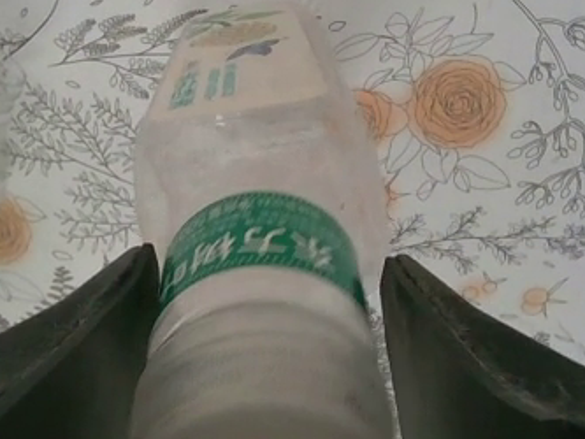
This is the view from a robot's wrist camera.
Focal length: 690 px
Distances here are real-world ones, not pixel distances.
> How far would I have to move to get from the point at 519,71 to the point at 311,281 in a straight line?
My estimate is 19.6 centimetres.
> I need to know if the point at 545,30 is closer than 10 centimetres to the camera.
no
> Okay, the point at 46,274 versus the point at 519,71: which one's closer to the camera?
It's the point at 519,71.
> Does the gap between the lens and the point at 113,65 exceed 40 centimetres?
no
